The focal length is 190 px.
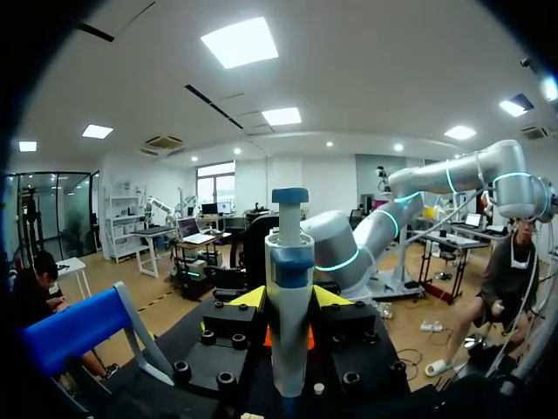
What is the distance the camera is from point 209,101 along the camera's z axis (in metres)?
2.079

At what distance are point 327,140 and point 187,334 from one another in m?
4.201

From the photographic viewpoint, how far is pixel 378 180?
493.5cm

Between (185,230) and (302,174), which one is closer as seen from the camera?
(185,230)

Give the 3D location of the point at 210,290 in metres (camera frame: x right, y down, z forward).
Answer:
(-1.064, 0.992, 2.257)

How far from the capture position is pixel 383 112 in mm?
2421

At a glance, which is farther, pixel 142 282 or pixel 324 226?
pixel 142 282

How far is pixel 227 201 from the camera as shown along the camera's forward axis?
18.226 ft

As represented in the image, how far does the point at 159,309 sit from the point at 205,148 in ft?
11.967

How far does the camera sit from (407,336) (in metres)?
1.130

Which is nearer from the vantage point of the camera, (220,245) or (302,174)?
(220,245)

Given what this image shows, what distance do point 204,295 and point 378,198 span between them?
196.58 inches

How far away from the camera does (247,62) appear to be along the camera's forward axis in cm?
132.8

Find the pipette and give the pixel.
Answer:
(289, 305)

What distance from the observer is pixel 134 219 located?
136.03 inches

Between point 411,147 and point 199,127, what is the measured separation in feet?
16.035

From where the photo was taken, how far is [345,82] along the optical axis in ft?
5.801

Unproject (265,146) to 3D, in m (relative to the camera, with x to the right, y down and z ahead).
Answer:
(-0.547, -1.757, 4.269)
